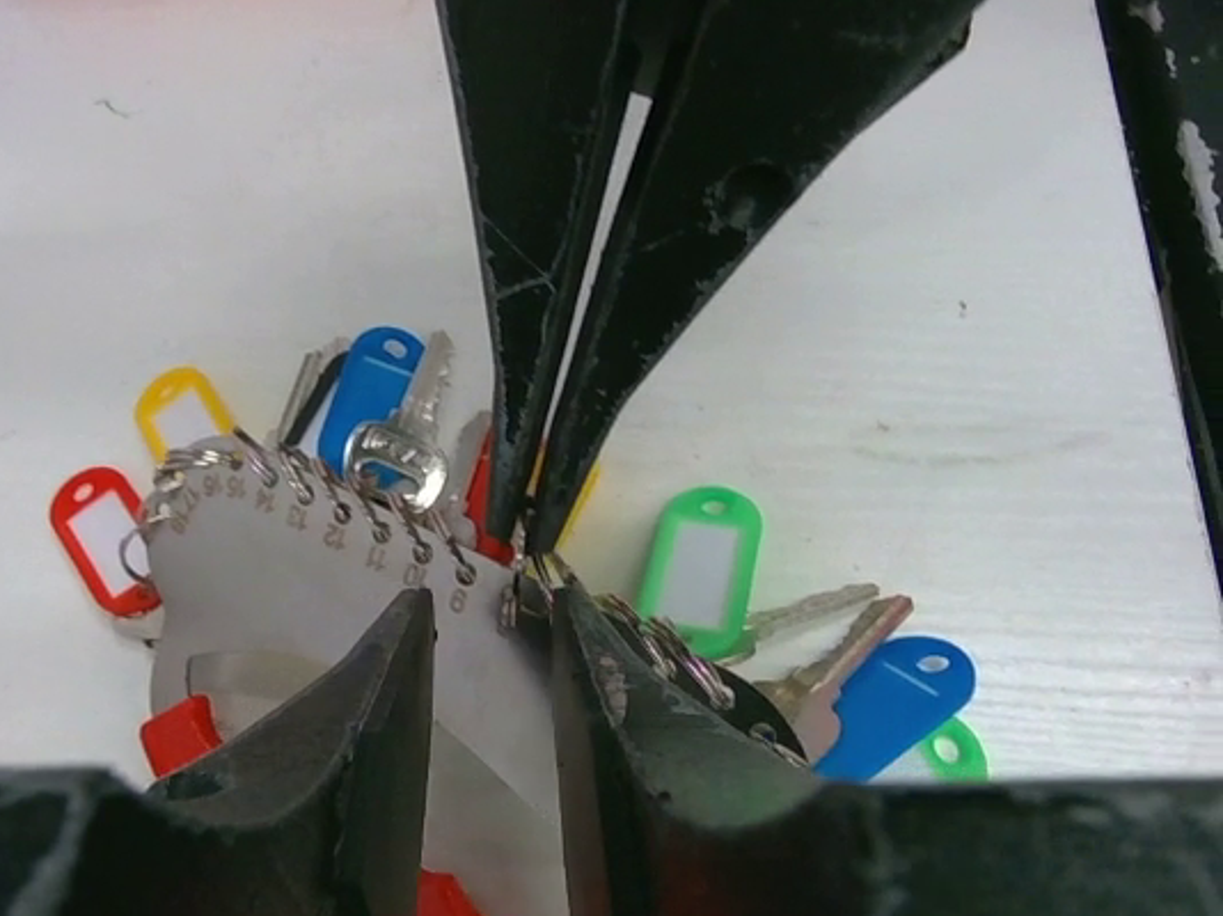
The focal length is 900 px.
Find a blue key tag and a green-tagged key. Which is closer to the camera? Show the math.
Blue key tag: pixel (914, 681), depth ≈ 17.9 cm
Green-tagged key: pixel (706, 543), depth ≈ 20.4 cm
Depths: 17.9 < 20.4
Closer to the camera: blue key tag
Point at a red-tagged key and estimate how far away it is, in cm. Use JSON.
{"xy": [95, 504], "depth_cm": 23.4}
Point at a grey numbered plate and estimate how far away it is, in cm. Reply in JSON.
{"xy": [264, 582], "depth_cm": 17.8}
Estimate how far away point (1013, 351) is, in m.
0.212
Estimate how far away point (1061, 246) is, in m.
0.222
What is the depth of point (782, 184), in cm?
9.3
